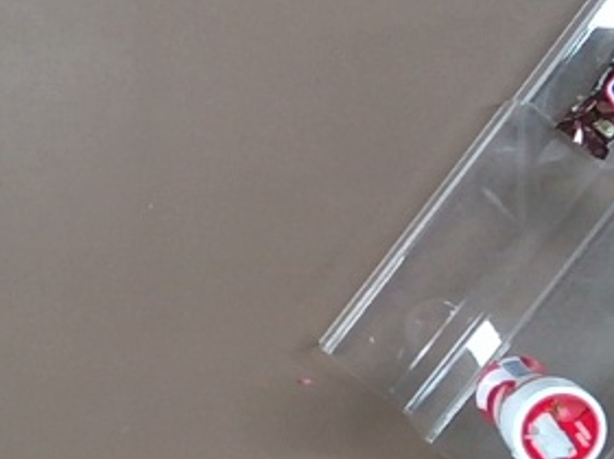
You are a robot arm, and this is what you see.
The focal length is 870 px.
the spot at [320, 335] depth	63 cm
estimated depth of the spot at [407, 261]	62 cm
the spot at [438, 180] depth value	62 cm
